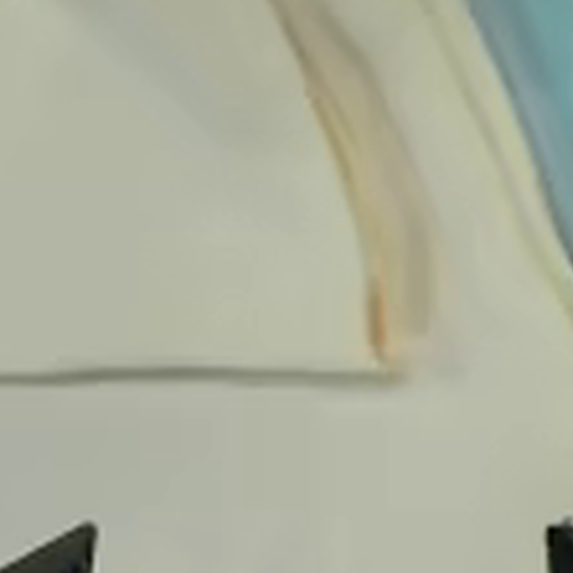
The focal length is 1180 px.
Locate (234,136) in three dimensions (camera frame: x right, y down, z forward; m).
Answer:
(-0.013, -0.038, 0.303)

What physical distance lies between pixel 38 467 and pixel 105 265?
0.305ft

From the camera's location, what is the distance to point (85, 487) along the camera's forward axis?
0.40 metres

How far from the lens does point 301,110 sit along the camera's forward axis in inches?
11.38

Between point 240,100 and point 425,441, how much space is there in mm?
100

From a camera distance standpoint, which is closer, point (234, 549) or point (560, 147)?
point (560, 147)

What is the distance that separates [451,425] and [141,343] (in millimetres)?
102

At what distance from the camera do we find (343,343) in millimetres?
310

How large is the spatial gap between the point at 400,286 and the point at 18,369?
154 millimetres

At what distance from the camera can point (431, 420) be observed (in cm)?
30.3

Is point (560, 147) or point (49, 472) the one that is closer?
point (560, 147)

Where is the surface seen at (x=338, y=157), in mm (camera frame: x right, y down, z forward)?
(13, -31, 289)

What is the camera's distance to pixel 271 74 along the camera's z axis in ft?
0.95

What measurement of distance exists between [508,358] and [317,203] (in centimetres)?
6.1

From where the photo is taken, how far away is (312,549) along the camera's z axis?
0.35 meters

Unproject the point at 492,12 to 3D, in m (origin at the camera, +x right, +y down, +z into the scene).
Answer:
(0.044, -0.058, 0.254)

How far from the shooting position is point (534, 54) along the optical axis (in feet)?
0.83

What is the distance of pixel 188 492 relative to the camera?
1.206 feet

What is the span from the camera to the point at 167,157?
0.32 m

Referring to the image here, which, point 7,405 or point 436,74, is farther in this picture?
point 7,405

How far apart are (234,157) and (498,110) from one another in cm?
7.5
